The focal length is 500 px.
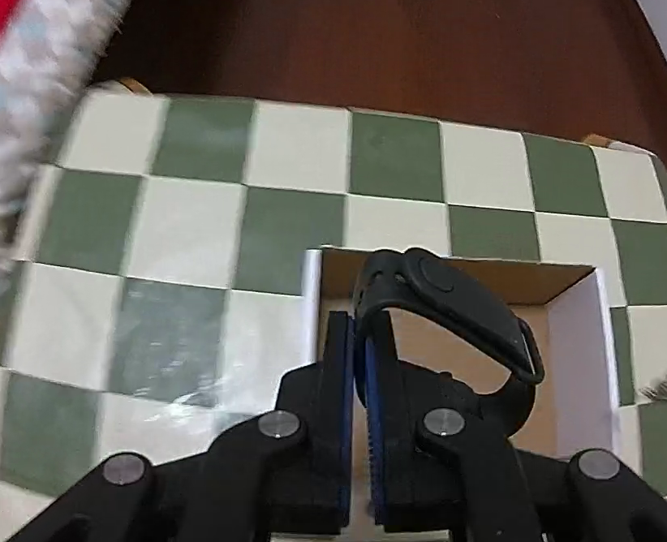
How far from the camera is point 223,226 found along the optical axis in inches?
13.70

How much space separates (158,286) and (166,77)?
2.516 feet

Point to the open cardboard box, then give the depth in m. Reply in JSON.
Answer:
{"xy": [600, 333], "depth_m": 0.273}

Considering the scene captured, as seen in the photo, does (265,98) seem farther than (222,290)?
Yes

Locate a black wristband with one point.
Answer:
(450, 319)

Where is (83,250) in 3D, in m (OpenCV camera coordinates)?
(-0.180, -0.010, 0.329)

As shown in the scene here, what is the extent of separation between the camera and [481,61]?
105.0 cm

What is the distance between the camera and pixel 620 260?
1.221 feet

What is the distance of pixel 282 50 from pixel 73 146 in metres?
0.746

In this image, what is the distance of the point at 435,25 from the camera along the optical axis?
1.076m

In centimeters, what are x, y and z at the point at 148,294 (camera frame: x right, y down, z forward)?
(-12.5, 1.9, 32.4)

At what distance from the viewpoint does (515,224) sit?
37.4 cm

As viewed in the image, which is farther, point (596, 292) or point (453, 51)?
point (453, 51)

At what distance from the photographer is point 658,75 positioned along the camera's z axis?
107.4 cm

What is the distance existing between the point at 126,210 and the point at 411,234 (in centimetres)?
21.1

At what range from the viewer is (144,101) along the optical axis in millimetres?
379

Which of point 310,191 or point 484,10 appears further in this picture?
point 484,10

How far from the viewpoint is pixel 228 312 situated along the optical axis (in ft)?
1.072

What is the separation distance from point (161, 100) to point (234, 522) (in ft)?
1.268
